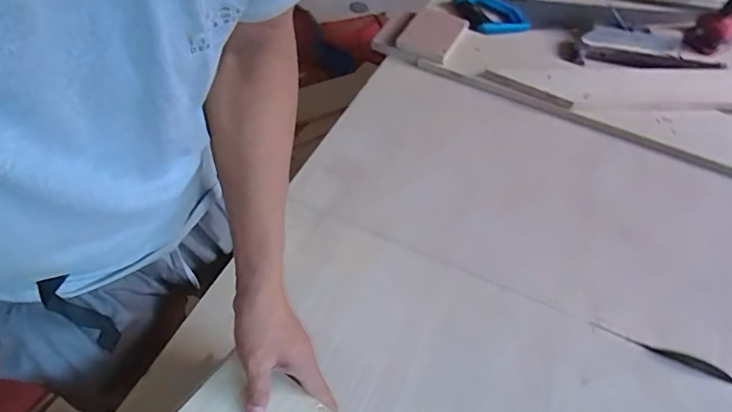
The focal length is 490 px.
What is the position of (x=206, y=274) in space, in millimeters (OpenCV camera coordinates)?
(-229, 99, 693)

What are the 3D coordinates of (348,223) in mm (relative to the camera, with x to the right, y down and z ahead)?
(-27, 30, 771)

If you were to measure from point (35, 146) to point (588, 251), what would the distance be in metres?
0.75

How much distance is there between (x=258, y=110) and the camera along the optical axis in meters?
0.47

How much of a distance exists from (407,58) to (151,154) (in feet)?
2.35

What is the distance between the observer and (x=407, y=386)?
0.61 metres

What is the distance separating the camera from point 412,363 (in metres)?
0.63

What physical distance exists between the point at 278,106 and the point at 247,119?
3.3 cm

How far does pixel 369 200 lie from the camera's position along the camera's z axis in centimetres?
82.4

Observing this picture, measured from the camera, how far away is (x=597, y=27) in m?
1.07

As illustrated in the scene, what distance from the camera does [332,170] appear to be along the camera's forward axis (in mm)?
836

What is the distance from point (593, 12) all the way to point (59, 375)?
1.21 meters

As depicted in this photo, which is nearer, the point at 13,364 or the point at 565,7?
the point at 13,364

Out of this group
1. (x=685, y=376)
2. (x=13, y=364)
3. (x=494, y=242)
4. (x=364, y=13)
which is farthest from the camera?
(x=364, y=13)

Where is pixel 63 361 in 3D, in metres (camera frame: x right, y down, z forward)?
(-0.360, 0.186, 0.566)

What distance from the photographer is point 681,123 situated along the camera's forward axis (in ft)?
2.94

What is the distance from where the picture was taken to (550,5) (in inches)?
45.32

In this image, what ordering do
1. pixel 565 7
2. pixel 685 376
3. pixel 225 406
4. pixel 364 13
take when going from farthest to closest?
pixel 364 13
pixel 565 7
pixel 685 376
pixel 225 406

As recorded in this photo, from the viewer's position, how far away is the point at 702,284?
0.73 m

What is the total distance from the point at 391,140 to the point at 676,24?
71.1 cm

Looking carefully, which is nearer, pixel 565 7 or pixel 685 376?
pixel 685 376

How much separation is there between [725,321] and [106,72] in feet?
2.60

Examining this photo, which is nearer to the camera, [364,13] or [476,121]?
[476,121]
